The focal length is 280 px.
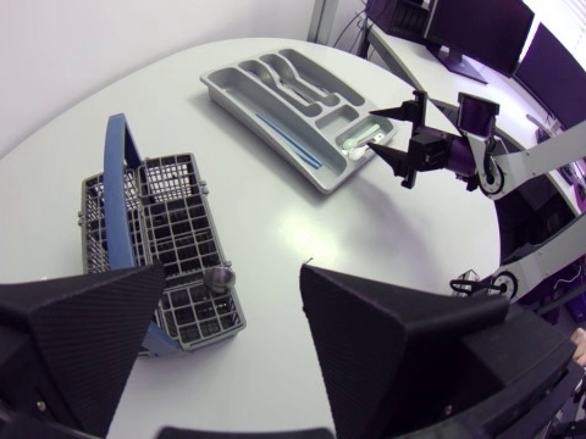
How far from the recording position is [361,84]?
694mm

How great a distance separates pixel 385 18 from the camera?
37.75 inches

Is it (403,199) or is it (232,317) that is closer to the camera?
(232,317)

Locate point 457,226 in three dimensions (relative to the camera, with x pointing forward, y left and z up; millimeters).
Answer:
(513, -350, -20)

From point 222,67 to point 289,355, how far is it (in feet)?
1.838

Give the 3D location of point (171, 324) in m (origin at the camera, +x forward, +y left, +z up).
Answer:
(0.219, 0.105, -0.097)

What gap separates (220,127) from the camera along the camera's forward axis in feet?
1.664

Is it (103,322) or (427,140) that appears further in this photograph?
(427,140)

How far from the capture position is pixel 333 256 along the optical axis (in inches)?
16.65

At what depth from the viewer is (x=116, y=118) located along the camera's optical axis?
0.688 feet

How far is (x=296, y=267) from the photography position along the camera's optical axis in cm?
40.1

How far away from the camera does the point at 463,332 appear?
0.130ft

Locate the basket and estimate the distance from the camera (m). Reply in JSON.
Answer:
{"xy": [165, 226], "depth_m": 0.262}

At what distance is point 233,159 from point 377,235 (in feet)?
0.935

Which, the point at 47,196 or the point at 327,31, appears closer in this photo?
the point at 47,196

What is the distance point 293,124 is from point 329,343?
0.493m

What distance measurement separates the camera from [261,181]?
464mm

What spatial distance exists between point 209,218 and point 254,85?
0.372 metres
